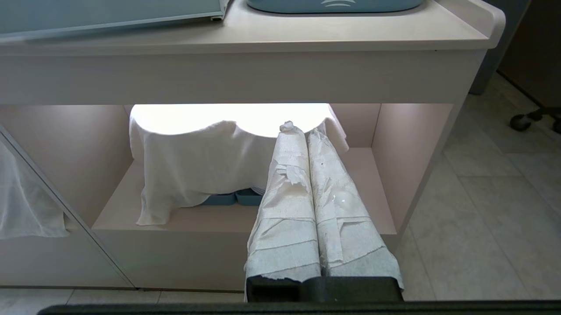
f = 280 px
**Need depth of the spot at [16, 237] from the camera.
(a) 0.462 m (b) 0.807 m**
b

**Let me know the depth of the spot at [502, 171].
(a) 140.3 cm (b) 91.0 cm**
a

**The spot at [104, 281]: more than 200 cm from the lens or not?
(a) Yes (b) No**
b

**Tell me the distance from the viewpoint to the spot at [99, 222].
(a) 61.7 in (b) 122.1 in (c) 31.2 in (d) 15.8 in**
c

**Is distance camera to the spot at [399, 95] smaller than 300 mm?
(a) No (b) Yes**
a

